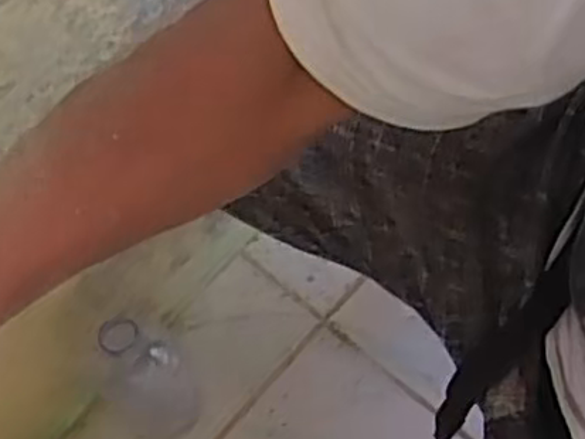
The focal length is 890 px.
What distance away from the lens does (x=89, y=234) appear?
1.139ft

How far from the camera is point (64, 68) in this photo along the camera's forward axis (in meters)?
0.50

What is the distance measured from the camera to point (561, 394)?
0.55 metres

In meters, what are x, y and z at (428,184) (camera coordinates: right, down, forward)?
(0.080, -0.020, 0.528)

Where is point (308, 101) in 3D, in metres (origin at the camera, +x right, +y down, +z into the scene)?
(0.006, -0.048, 0.368)

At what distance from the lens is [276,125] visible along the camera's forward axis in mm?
367

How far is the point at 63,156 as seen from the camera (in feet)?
1.12

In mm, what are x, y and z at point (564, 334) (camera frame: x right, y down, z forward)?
(167, 71, 545)

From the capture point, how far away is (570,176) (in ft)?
1.73

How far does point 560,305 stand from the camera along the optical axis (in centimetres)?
53.5

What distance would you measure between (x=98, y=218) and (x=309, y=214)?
0.666ft

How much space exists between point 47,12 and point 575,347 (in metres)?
0.36

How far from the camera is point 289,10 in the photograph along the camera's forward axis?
0.35 meters

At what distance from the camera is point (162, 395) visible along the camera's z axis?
83.4cm
